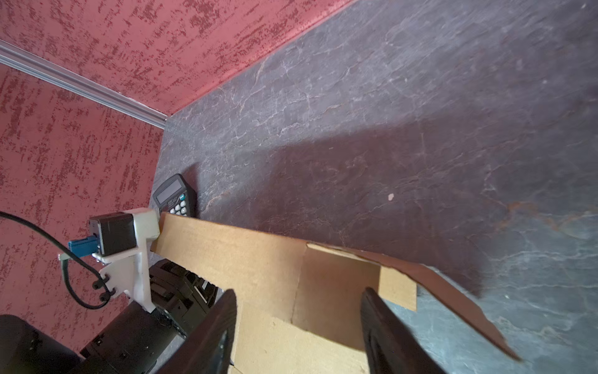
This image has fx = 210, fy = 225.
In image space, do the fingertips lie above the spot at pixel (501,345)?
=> yep
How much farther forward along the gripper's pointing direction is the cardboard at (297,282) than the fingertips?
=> 2.0 centimeters
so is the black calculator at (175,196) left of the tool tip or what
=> yep
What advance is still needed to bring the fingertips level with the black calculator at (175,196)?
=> 33.8 centimeters
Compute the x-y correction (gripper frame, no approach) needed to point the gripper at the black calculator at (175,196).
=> 25.8 centimeters left, then 14.7 centimeters down
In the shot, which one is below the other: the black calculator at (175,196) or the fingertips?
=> the fingertips
